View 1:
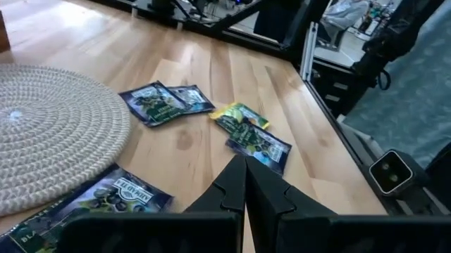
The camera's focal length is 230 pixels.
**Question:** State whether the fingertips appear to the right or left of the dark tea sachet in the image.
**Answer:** right

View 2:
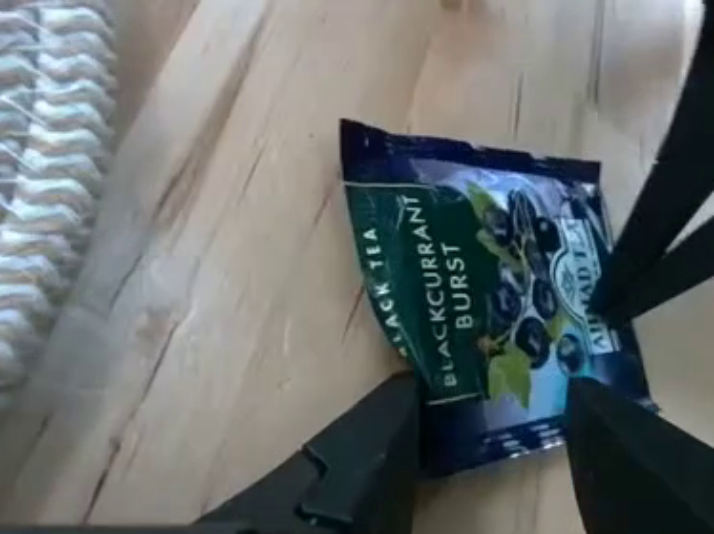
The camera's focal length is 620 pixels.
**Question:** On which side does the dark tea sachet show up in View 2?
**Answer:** right

